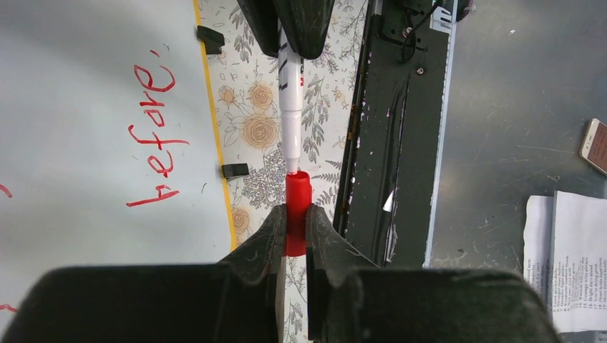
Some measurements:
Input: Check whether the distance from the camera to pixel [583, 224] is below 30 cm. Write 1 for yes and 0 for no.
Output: 0
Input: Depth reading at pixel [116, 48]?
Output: About 23.2 cm.
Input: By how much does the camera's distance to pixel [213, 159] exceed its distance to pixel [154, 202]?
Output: About 6.8 cm.
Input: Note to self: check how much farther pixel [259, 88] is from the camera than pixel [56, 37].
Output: About 16.7 cm.
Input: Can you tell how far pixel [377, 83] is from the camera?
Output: About 40.5 cm.
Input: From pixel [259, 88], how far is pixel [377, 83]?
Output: About 15.7 cm.
